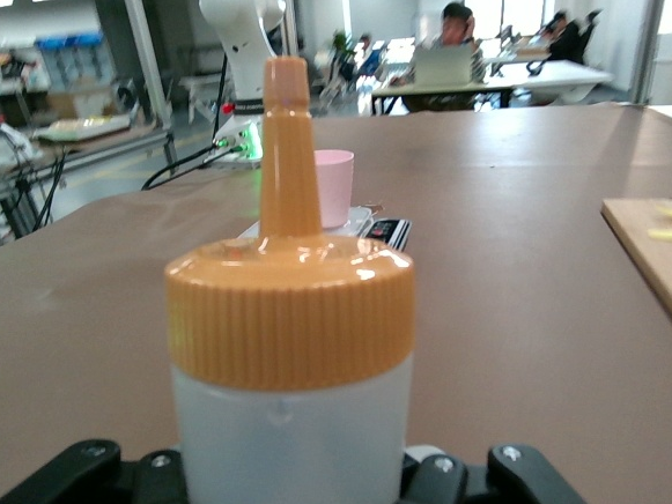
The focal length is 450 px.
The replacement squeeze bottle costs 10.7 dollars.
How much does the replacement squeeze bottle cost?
10.7 dollars
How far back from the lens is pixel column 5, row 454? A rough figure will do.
0.31m
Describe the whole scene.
A squeeze bottle with an orange cap is held up close to the camera, above a brown tabletop. Behind it are a pink cup and the base of a white robot arm with a green light. Further back, people sit at desks in a bright, open room.
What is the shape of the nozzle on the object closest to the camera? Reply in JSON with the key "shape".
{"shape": "tapered cone"}
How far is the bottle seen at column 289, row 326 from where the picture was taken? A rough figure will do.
0.07m
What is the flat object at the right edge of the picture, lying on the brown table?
It is a light wooden board.
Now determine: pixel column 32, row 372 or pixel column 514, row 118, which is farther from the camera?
pixel column 514, row 118
